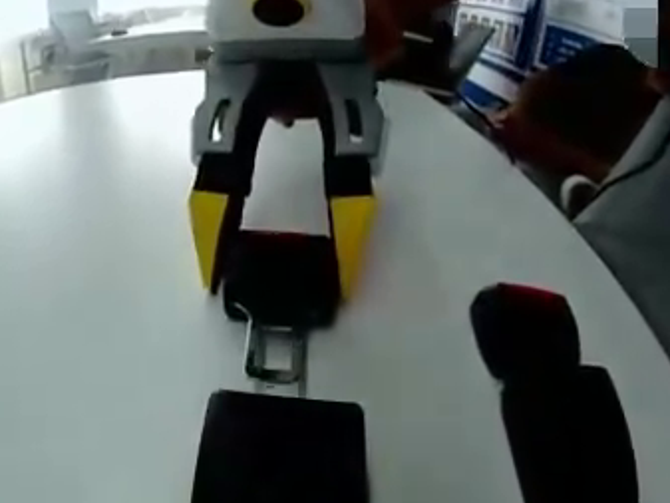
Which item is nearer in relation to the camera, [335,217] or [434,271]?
[335,217]

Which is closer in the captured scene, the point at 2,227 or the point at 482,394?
the point at 482,394

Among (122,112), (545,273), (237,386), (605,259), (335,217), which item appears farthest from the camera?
(122,112)

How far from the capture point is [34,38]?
2836mm

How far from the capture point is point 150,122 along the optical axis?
42.5cm

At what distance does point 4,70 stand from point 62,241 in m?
4.188

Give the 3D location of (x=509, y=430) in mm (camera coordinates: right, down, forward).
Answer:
(75, 68, 152)

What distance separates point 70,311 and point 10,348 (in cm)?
3.7

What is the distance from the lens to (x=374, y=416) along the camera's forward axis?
0.160 metres

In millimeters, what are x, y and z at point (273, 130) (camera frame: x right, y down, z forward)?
(-58, -125, 415)

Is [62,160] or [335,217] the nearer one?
[335,217]

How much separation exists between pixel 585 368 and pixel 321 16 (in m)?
0.196

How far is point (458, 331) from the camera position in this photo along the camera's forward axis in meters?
0.210

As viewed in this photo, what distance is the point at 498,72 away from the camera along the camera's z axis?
86.35 inches

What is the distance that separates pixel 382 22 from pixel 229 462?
25.0cm

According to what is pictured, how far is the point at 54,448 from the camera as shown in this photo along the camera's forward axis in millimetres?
121

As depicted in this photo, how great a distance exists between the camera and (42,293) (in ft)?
0.620

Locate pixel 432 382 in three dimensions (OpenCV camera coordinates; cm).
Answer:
(4.5, 5.7, 17.9)

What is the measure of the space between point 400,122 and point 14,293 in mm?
445

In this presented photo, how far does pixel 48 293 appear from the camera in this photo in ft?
0.623

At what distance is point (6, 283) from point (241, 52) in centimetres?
18.6

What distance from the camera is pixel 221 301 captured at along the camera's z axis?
0.201 metres

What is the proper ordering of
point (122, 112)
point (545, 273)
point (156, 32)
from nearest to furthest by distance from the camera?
point (545, 273)
point (122, 112)
point (156, 32)
